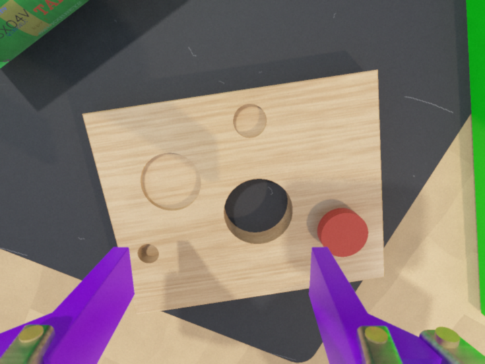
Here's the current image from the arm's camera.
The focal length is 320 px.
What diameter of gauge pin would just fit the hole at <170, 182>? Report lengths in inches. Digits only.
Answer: 1.1
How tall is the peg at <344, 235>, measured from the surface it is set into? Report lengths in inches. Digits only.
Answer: 0.3
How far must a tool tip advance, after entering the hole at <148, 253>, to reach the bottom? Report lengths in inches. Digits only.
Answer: 0.3
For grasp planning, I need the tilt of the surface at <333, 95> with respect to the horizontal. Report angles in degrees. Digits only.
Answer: 0
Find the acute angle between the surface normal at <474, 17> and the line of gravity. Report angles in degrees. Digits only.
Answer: 90
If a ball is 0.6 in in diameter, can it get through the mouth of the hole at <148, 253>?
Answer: No.
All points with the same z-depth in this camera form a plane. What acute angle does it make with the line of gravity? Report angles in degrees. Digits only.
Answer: 75
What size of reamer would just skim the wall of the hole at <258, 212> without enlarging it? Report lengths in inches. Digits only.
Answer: 1.4
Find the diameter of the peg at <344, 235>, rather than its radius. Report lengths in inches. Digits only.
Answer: 0.9
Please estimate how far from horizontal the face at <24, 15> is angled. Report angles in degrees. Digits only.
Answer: 68
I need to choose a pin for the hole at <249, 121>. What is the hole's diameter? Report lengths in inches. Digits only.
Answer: 0.6
